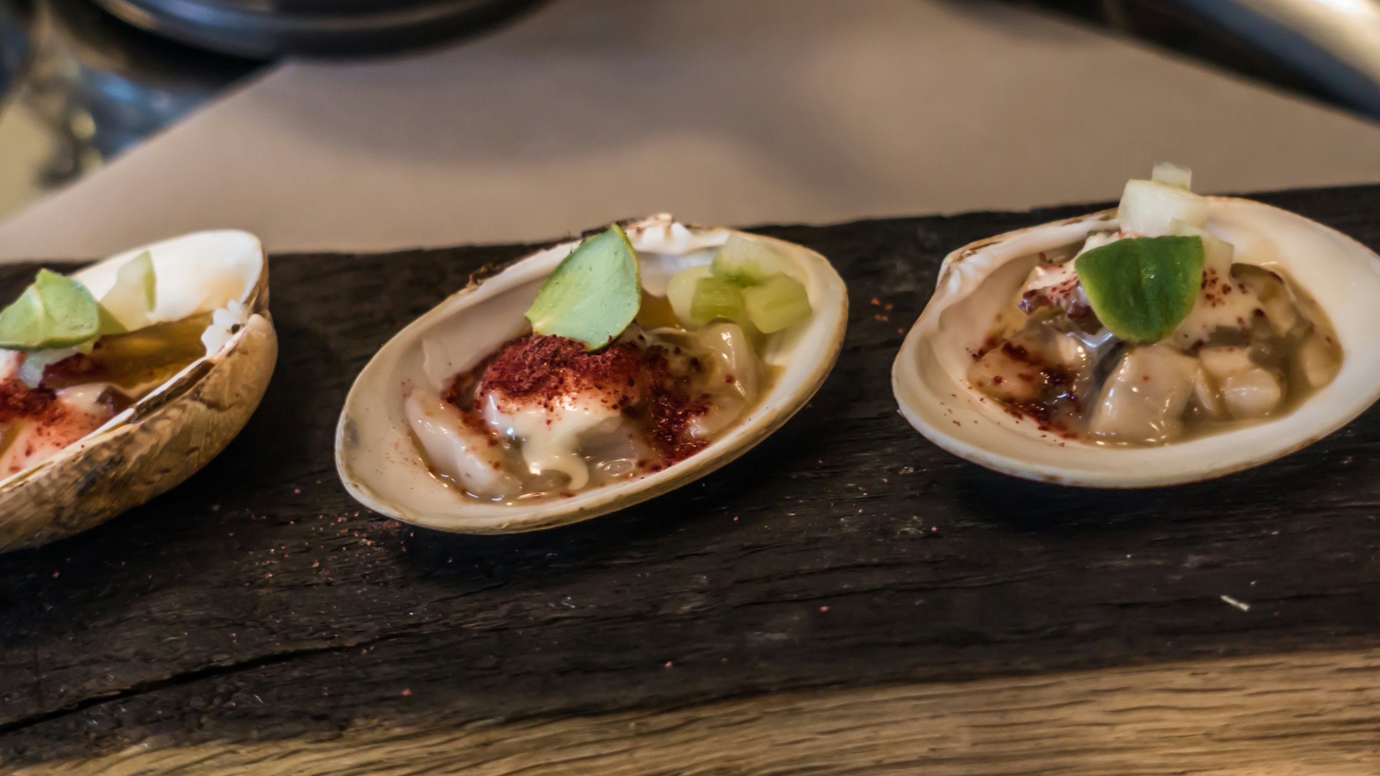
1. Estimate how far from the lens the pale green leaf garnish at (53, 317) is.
30.5 centimeters.
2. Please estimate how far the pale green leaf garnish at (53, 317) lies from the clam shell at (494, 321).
6.7 centimeters.
